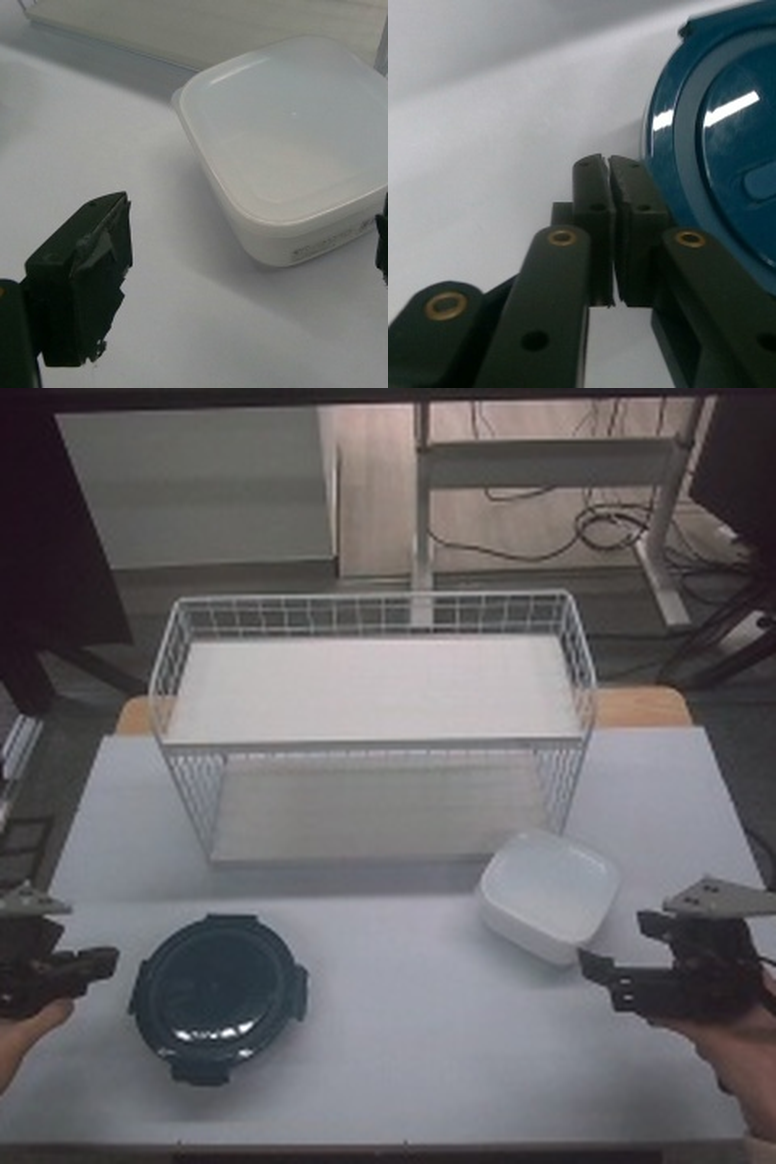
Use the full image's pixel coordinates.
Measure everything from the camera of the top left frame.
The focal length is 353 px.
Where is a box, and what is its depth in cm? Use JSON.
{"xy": [303, 137], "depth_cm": 18.3}
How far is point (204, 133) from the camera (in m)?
0.193
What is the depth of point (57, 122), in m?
0.312
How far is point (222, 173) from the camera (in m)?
0.178
